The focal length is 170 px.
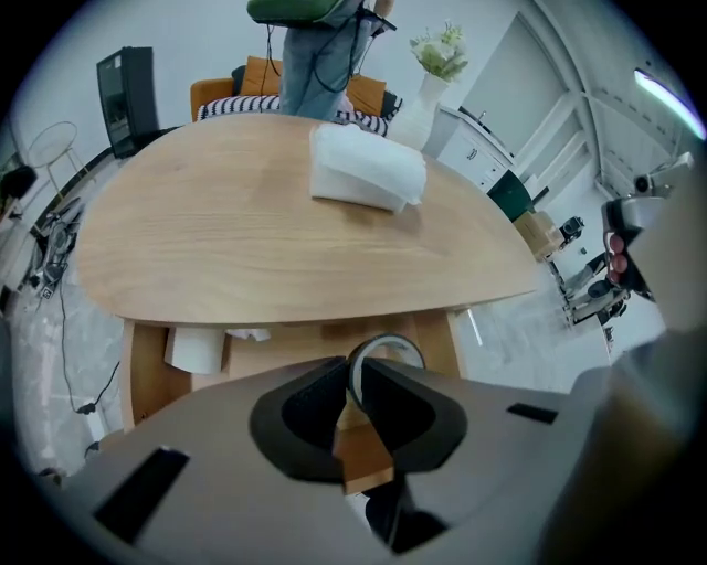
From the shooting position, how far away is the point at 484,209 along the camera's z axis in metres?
0.347

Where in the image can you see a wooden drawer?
[141, 370]

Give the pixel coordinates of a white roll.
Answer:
(197, 348)

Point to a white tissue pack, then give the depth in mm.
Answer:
(366, 164), 105 mm

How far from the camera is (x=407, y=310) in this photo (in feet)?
0.370

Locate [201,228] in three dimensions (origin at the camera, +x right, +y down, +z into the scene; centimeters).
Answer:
(-10.9, -3.7, 9.3)

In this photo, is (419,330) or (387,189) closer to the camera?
(387,189)

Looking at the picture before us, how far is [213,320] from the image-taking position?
0.071 m

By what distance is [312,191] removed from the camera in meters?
0.140

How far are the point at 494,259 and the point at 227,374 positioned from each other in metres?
0.379

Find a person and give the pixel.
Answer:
(314, 43)

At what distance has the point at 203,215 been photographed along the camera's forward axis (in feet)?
0.324

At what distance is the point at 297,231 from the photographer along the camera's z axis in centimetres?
11.8

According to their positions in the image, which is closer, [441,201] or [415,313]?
[415,313]

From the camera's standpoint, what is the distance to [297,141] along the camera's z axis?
0.209m

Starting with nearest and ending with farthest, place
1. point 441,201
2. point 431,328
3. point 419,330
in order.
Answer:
1. point 431,328
2. point 419,330
3. point 441,201

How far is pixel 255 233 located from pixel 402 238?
0.125 m

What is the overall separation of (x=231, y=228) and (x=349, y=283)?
0.306 feet

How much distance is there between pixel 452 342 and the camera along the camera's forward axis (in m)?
0.170

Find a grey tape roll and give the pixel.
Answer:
(388, 349)

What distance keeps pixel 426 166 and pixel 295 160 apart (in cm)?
34.1

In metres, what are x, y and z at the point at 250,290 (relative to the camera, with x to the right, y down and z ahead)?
(-0.058, 0.006, 0.086)
